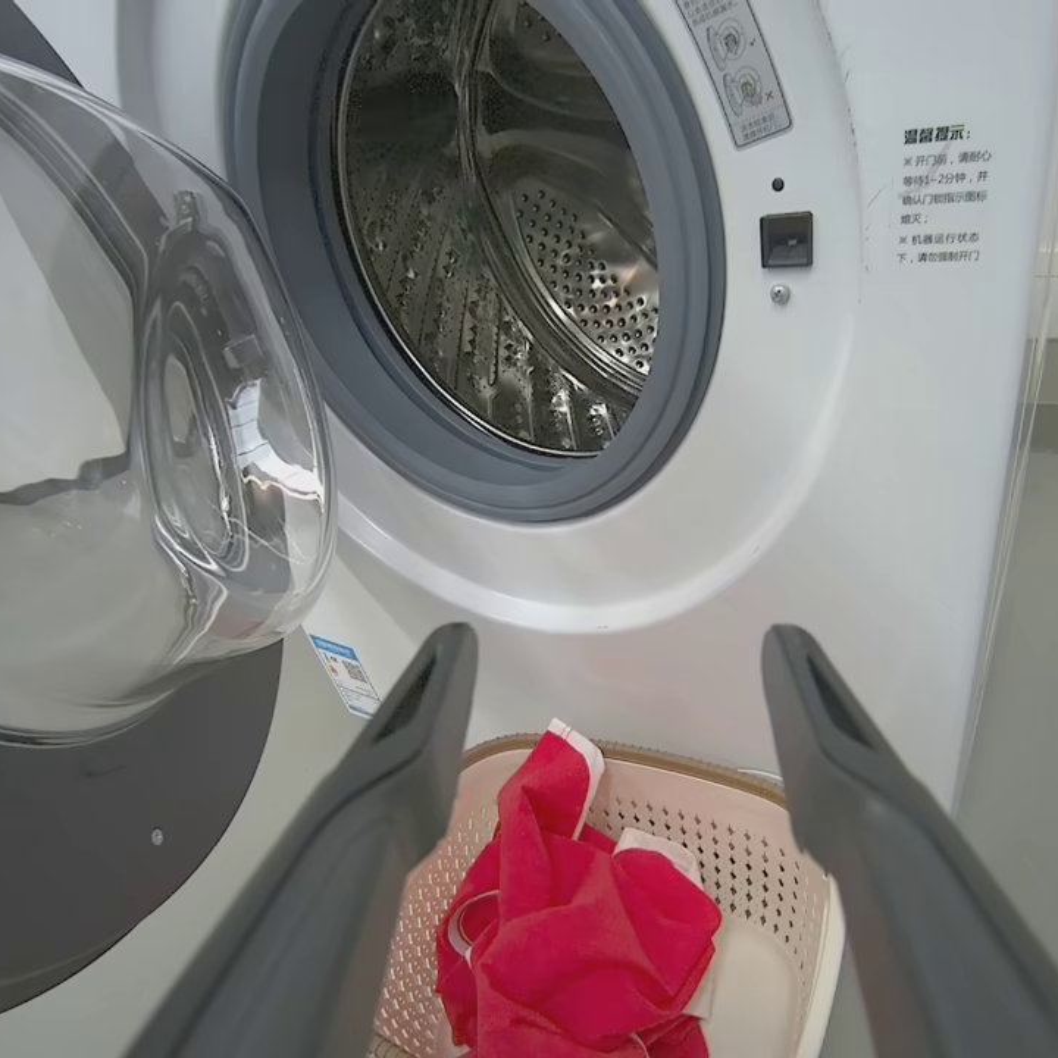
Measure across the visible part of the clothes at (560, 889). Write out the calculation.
True size ≈ 19.1 cm
Edge pixels: (457, 889), (703, 889)
Size in pixels = 703 − 457 = 246 px
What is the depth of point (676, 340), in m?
0.377
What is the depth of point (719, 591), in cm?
43.7
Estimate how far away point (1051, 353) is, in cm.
118.4
